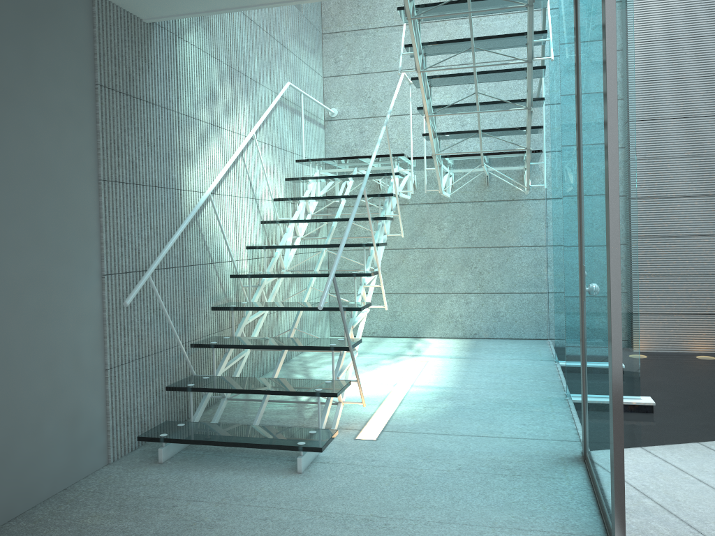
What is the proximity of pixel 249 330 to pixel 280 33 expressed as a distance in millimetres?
2274

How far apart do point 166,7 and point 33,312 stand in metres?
1.46

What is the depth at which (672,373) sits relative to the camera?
13.9 ft

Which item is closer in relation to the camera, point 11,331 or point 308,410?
point 11,331

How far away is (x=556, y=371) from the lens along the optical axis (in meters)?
4.14

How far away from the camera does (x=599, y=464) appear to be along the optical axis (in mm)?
2116

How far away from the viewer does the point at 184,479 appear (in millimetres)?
2455

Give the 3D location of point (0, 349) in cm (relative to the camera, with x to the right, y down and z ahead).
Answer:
(-122, 35, 211)

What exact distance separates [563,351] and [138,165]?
2553 millimetres

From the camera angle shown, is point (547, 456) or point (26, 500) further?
point (547, 456)

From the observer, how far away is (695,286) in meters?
4.89

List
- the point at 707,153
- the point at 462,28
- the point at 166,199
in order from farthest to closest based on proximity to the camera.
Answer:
the point at 462,28, the point at 707,153, the point at 166,199

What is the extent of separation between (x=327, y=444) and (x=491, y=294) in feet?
10.5

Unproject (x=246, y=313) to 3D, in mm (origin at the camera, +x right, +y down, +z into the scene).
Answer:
(-631, 381, 3507)

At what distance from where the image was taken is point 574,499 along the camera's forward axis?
7.14ft

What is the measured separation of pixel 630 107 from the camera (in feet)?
11.1

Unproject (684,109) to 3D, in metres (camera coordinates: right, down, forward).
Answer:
(2.58, -1.08, 4.88)

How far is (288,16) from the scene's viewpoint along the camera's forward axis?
4.90 metres

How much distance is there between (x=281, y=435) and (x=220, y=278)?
1305 mm

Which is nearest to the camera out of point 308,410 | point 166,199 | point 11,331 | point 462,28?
point 11,331

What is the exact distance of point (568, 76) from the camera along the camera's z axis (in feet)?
9.82

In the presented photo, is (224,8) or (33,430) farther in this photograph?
(224,8)

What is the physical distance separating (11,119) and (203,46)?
1.55 m
